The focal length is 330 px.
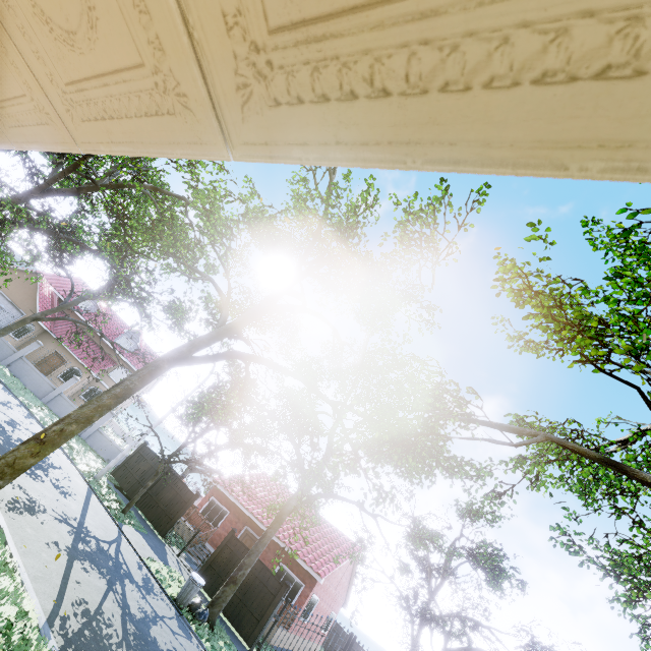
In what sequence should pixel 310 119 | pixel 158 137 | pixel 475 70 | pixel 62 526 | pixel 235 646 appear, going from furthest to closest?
pixel 235 646
pixel 62 526
pixel 158 137
pixel 310 119
pixel 475 70

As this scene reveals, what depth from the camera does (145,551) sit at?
13789mm

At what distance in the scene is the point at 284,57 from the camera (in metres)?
0.59

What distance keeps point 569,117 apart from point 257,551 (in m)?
16.7

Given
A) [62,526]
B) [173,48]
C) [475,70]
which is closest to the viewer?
[475,70]

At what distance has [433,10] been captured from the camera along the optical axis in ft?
1.40

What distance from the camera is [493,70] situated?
16.8 inches

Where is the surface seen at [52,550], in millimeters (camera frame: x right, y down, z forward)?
(-6811, 5619, 8117)

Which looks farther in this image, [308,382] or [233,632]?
[233,632]

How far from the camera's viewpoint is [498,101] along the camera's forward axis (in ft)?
1.46

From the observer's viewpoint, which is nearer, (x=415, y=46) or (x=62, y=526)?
(x=415, y=46)

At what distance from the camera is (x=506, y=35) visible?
1.31 ft

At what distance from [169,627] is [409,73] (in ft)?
46.2

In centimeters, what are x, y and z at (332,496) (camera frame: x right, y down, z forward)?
(33, 850, 1614)

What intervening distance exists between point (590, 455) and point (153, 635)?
11.5 metres

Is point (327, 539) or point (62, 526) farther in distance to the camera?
point (327, 539)

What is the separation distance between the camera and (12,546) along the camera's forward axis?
7.05 meters

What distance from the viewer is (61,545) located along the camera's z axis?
8.69 metres

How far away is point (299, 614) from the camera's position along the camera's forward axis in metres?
18.4

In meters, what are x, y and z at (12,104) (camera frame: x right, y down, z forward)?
(-1.44, -1.02, 1.50)

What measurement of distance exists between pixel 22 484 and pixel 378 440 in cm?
1402

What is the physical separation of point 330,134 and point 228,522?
1053 inches

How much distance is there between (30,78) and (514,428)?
9250 millimetres
